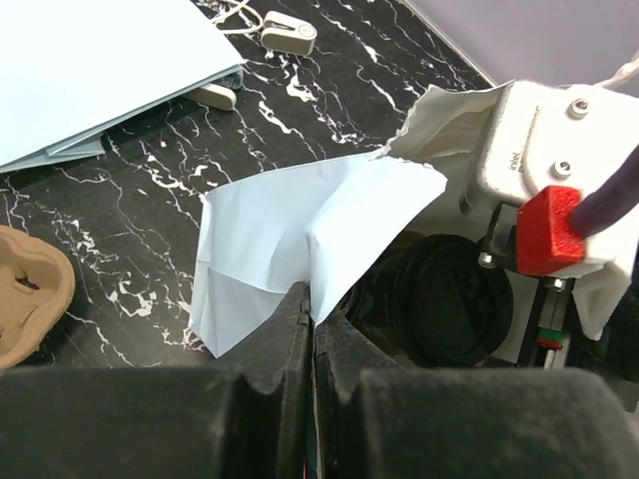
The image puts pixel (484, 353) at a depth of 0.274 m.
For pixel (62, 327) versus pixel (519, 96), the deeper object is pixel (62, 327).
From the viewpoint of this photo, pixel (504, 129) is 0.123 m away.
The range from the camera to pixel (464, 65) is 0.606 m.
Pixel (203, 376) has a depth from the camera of 0.033 m.
